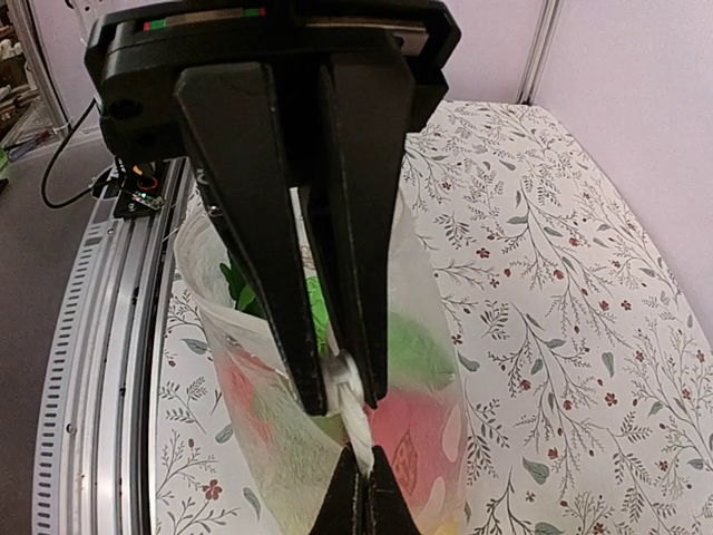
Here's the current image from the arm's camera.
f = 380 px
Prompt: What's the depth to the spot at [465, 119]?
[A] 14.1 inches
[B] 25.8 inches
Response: B

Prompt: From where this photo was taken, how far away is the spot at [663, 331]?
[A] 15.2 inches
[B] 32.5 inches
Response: A

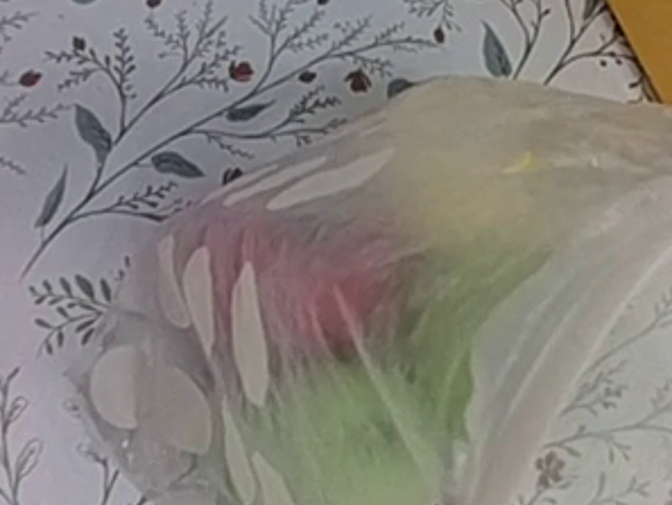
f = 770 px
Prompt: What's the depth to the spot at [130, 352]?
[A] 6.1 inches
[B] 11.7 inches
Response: B

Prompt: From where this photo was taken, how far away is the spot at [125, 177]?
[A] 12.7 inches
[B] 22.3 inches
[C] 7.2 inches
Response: A

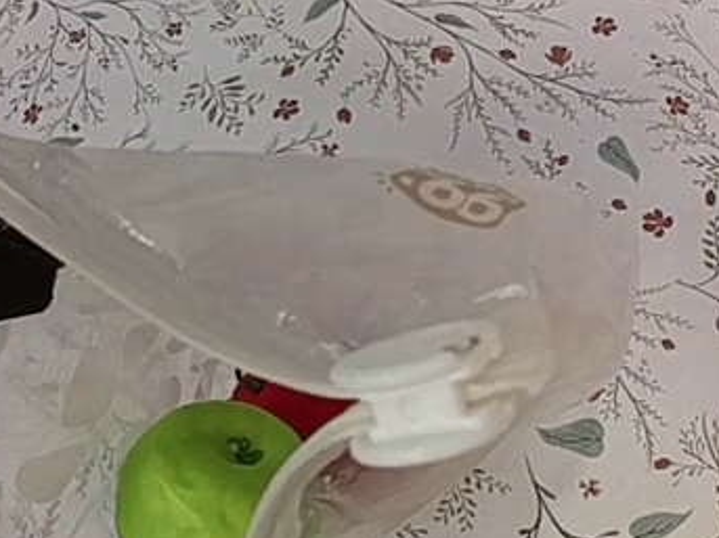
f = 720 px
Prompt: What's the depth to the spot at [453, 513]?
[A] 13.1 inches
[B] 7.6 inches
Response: A

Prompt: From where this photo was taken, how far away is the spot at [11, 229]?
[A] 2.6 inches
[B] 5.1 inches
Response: B

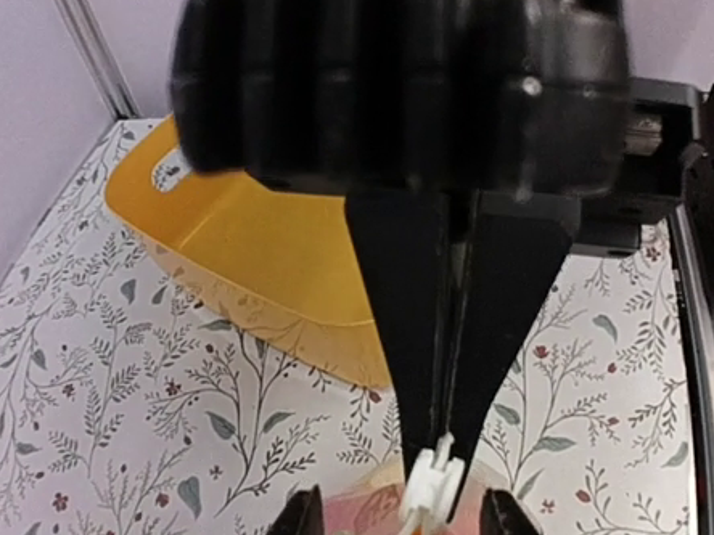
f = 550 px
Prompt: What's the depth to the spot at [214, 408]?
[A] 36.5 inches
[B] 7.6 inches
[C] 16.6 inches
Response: C

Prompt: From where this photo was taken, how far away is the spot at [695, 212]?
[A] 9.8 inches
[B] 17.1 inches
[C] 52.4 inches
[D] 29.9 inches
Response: B

